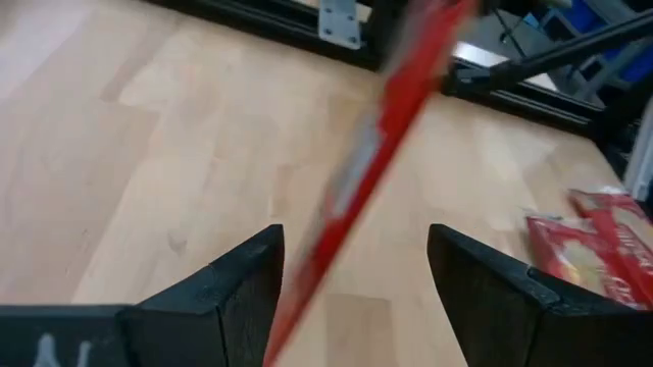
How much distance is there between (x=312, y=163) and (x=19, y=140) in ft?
0.657

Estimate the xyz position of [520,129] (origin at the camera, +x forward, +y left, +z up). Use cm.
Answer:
(43.9, -25.7, 7.6)

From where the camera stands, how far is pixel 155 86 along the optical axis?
0.913ft

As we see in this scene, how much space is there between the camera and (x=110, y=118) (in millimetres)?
244

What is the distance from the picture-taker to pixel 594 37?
37.8cm

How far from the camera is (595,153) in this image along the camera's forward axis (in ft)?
1.542

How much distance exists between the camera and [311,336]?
0.198 meters

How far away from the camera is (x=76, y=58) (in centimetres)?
26.8

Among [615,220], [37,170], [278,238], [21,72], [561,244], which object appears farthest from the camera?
[615,220]

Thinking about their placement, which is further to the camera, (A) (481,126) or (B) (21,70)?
(A) (481,126)

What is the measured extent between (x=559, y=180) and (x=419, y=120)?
18.8cm

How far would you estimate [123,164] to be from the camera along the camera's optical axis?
22.6 centimetres

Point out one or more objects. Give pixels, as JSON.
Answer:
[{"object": "bag", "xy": [393, 121]}]

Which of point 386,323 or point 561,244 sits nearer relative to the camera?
point 386,323

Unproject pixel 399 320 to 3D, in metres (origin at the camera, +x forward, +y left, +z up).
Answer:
(0.222, -0.047, -0.090)

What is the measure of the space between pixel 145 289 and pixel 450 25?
195mm

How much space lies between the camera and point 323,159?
0.290 meters

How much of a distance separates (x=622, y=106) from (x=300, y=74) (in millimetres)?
450
